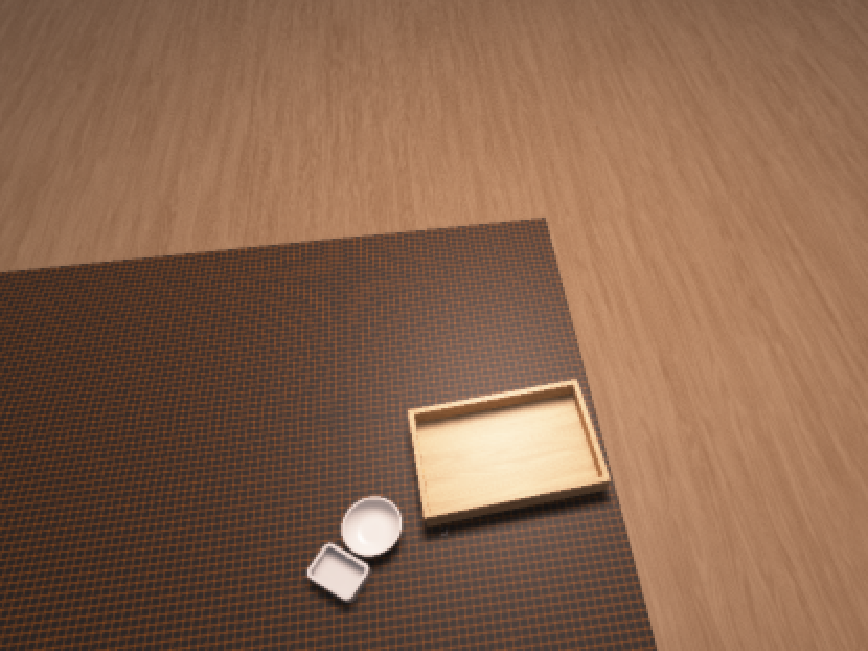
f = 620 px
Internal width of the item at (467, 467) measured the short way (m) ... 0.18 metres
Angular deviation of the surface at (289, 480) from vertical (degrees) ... 90°
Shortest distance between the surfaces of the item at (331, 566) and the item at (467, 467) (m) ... 0.11 metres
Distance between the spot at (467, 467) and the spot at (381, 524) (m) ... 0.17 metres
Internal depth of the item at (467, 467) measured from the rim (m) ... 0.03 metres
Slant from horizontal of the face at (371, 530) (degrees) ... 1°
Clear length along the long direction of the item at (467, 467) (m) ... 0.29 metres
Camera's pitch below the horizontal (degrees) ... 53°
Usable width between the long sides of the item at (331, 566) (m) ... 0.05 metres
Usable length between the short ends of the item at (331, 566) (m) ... 0.07 metres
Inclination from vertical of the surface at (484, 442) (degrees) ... 90°
